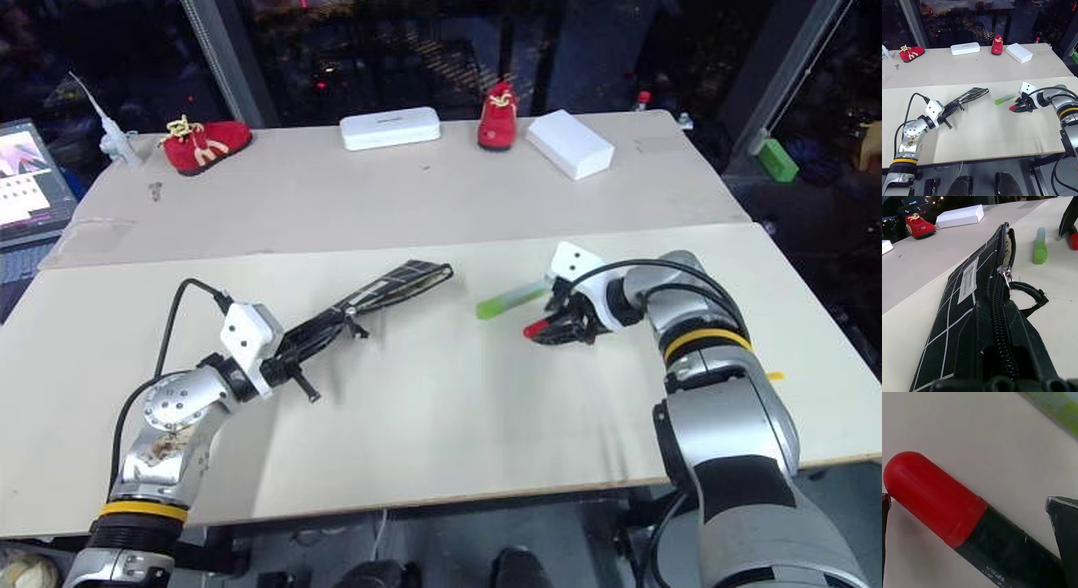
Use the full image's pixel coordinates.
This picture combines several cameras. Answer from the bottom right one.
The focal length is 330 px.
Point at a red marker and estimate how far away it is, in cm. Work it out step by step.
Position in the image: (968, 524)
Opposite edges: (980, 570), (1015, 526)
Apparent size = √((1015 - 980)² + (570 - 526)²) = 56 px
Real size ≈ 1.7 cm
Depth = focal length · real size / apparent size = 330 · 1.7 / 56 = 10.0 cm
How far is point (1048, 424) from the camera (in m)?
0.128
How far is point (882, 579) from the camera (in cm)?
9.2
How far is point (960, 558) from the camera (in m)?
0.113
